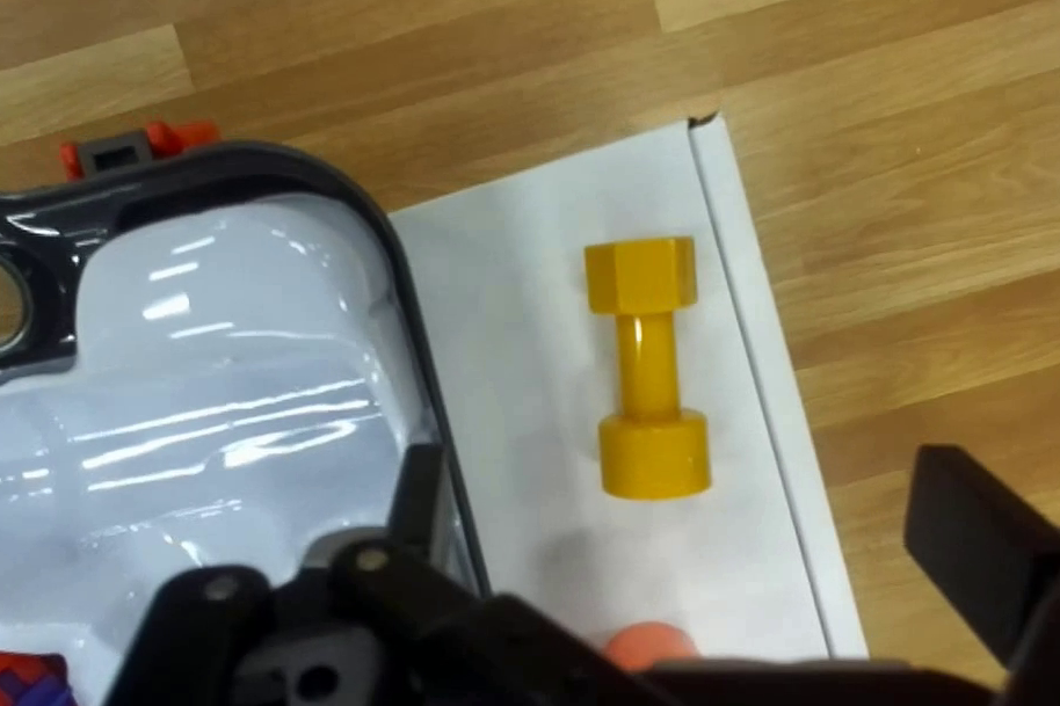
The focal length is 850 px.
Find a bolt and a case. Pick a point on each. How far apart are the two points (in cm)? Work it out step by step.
Bolt: pixel (650, 369), depth ≈ 21.9 cm
Case: pixel (129, 460), depth ≈ 21.5 cm
Gap in the image plane ≈ 13.4 cm
Depth gap = 21.9 - 21.5 = 0.4 cm
Total distance = sqrt(gap in the image plane^2 + depth gap^2) = sqrt(13.4^2 + 0.4^2) = 13.4 cm
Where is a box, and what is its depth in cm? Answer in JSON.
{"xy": [524, 299], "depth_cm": 22.9}
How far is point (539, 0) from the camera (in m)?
0.328
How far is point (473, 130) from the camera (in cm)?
33.4
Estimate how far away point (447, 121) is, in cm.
33.4
